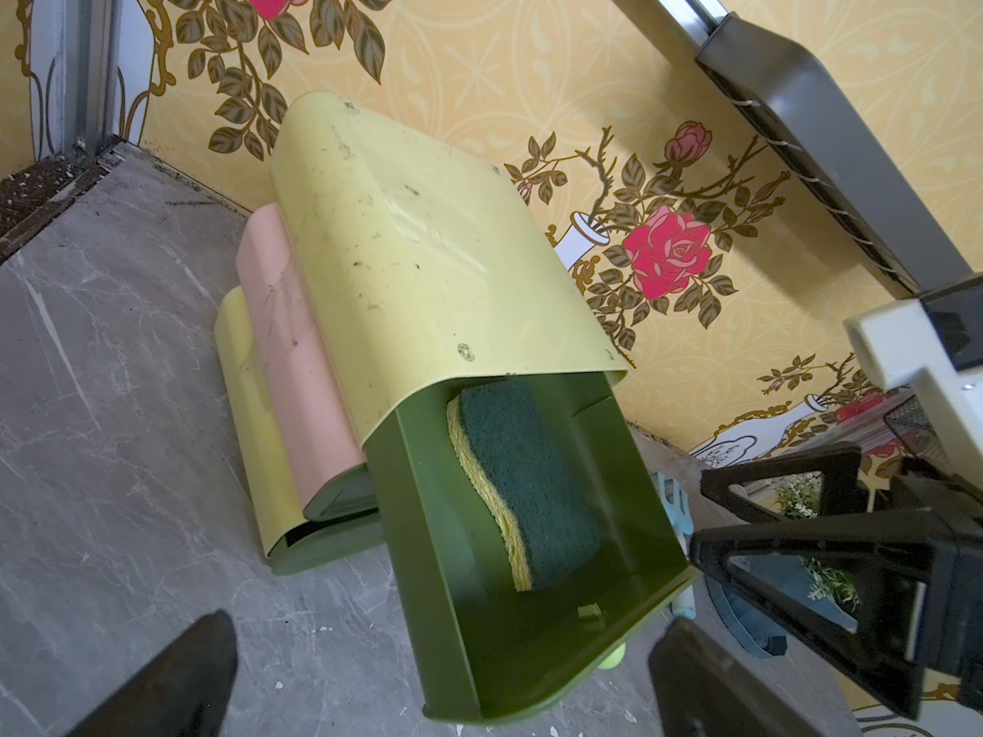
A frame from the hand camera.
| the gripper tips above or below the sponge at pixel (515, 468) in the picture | below |
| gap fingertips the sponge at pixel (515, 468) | 16.9cm |
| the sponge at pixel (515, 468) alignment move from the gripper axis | 4.6cm to the right; 6.7cm down |
